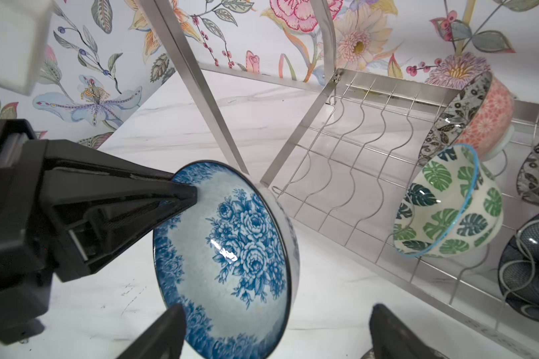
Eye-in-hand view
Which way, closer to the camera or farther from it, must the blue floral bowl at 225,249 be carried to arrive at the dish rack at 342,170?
farther

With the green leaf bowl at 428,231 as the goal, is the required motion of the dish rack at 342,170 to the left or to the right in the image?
right

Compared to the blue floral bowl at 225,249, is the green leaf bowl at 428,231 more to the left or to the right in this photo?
right

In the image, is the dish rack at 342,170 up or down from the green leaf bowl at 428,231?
up

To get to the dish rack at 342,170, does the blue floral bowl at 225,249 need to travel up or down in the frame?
up

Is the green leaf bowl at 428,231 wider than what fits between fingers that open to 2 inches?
yes

